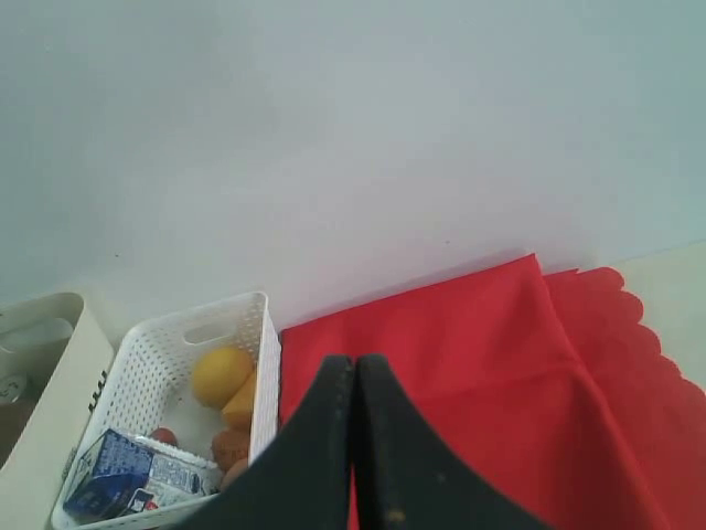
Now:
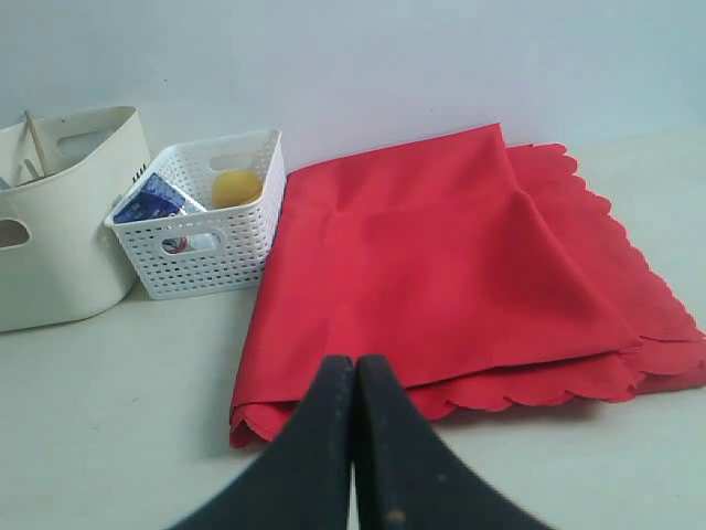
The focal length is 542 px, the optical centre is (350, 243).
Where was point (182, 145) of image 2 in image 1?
[150, 321]
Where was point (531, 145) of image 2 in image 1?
[575, 270]
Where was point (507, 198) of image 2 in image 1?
[567, 382]
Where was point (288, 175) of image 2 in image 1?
[282, 336]
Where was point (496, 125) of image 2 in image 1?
[532, 257]
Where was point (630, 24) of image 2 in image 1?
[692, 123]
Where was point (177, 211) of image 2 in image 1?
[143, 483]
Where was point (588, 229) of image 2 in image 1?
[688, 451]
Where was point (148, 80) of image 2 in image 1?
[94, 258]
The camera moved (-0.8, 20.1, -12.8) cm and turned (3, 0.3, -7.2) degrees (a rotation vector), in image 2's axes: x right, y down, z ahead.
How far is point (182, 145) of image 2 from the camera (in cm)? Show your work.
Match in image 1: (150, 321)
Lens distortion: small
Without the rotation = (150, 321) rotated by (-3, -0.3, 7.2) degrees = (135, 324)
Disparity in y = 324 − 145 = 179 px
Pixels from centre = 324 − 243 = 81 px
Depth = (focal length × move down − pixels from centre × move ahead) / disparity = (542 × 20.1 − 81 × (-12.8)) / 179 = (10894.2 − (-1036.8)) / 179 = 11931 / 179 = 66.7 cm
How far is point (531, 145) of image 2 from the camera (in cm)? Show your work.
Match in image 1: (575, 270)
Lens distortion: small
Without the rotation = (575, 270) rotated by (-3, -0.3, 7.2) degrees = (566, 326)
Disparity in y = 326 − 145 = 181 px
Pixels from centre = 326 − 243 = 83 px
Depth = (focal length × move down − pixels from centre × move ahead) / disparity = (542 × 20.1 − 83 × (-12.8)) / 181 = (10894.2 − (-1062.4)) / 181 = 11956.6 / 181 = 66.1 cm
